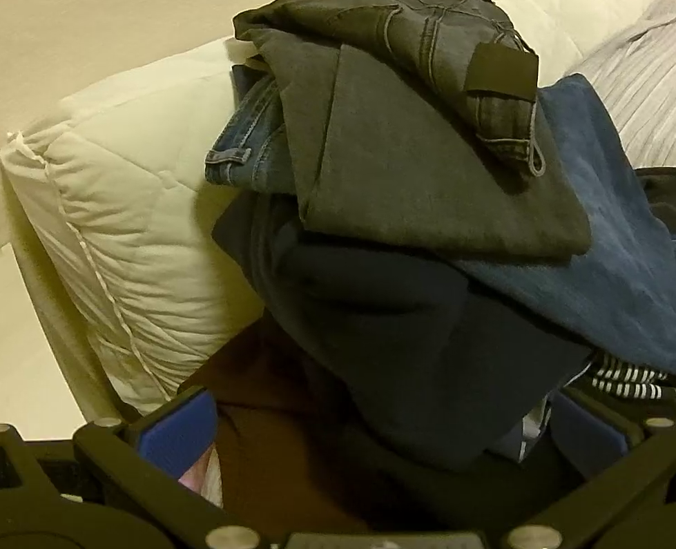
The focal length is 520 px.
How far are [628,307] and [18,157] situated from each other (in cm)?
57.7

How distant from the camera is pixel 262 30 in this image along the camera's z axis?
1.416 feet

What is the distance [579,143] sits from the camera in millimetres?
389

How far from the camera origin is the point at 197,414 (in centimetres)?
12.0

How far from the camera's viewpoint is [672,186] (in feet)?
1.72

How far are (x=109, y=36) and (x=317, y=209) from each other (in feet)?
1.24

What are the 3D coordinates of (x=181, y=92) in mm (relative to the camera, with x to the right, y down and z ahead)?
(-145, -165, 435)

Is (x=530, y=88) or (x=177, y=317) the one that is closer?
(x=530, y=88)

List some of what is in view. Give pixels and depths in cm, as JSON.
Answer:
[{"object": "white quilted pillow", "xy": [118, 201], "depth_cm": 44.1}]

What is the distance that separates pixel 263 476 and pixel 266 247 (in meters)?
0.20

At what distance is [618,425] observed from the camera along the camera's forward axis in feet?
0.30

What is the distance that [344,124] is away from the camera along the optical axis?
316 mm

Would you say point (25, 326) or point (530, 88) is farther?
point (25, 326)

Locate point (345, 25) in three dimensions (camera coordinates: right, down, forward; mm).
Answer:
(2, -201, 382)

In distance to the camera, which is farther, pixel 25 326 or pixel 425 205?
pixel 25 326

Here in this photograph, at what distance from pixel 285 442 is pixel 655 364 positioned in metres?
0.32

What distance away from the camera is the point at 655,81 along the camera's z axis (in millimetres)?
662

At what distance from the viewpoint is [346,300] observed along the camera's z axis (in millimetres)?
321
